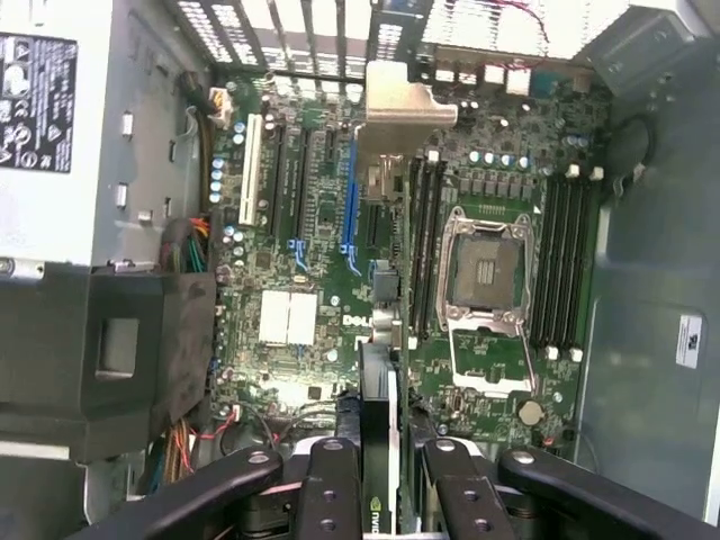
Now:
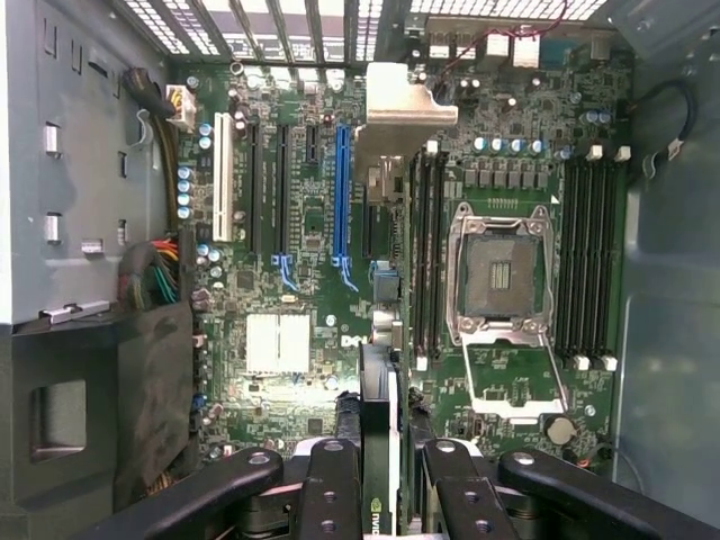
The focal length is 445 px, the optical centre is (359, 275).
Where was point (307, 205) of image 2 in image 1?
[322, 199]
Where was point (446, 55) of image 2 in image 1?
[450, 79]
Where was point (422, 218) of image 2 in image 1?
[421, 218]
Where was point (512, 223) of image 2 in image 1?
[498, 227]
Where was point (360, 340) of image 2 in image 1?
[359, 321]
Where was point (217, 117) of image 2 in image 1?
[251, 118]
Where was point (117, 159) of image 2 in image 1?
[168, 146]
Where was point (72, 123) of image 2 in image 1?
[141, 113]
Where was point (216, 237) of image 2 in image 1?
[241, 221]
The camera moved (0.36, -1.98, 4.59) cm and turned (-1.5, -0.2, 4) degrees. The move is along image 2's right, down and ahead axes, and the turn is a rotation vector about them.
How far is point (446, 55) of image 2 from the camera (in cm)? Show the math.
Same point in image 1: (450, 79)
Lens distortion: small
Without the rotation = (450, 79) rotated by (1.5, 0.2, -4) degrees = (438, 59)
Shift in x = 438 - 446 = -8 px, too small to triangulate
Depth ≈ 29.4 cm
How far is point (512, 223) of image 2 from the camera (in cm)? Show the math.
Same point in image 1: (498, 227)
Lens distortion: small
Without the rotation = (498, 227) rotated by (1.5, 0.2, -4) degrees = (496, 205)
Shift in y = 205 - 223 = -18 px
Pixels from centre = 205 - 275 = -70 px
Depth = (focal length * move down - pixels from centre * move ahead) / shift = (445 * (-1.98) - (-70) * 4.59) / (-18) = (-881.1 - (-321.3)) / (-18) = -559.8 / (-18) = 31.1 cm
